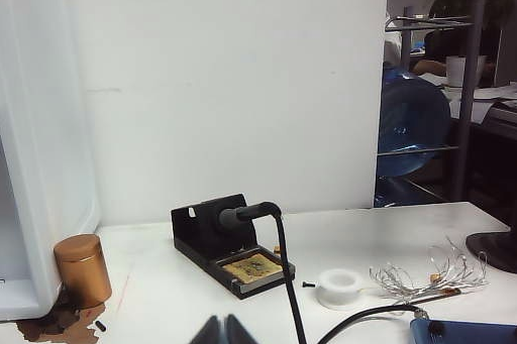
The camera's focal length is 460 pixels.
<question>How far is the tape roll from where the picture was taken?</question>
<answer>48.6cm</answer>
<question>Can you estimate how wide the tape roll actually is?</question>
<answer>4.1cm</answer>
